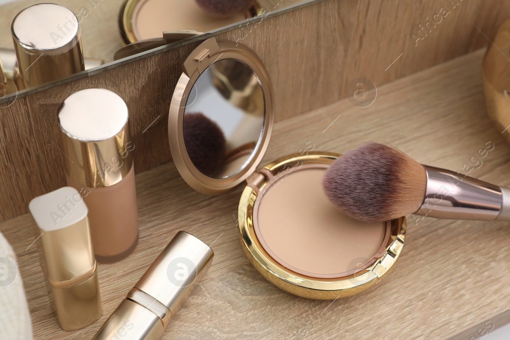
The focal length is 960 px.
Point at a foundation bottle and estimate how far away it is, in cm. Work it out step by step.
Location: (101, 169)
Edge pixels: (86, 90), (119, 259)
Apparent size = √((119 − 86)² + (259 − 90)²) = 172 px
True size ≈ 7.2 cm
Distance = focal length × true size / apparent size = 960 × 7.2 / 172 = 40.2 cm
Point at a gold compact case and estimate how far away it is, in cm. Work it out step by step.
Location: (271, 188)
Edge pixels: (185, 61), (357, 292)
Apparent size = √((357 − 185)² + (292 − 61)²) = 288 px
True size ≈ 13.5 cm
Distance = focal length × true size / apparent size = 960 × 13.5 / 288 = 45.0 cm
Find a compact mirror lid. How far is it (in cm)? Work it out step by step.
Location: (221, 117)
Edge pixels: (210, 193), (229, 42)
Apparent size = √((229 − 210)² + (193 − 42)²) = 152 px
True size ≈ 7.2 cm
Distance = focal length × true size / apparent size = 960 × 7.2 / 152 = 45.5 cm
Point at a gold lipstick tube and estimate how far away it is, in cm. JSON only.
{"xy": [143, 314], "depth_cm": 41.2}
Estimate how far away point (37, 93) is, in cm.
41.2
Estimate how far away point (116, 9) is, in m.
0.436
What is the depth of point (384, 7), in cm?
48.7
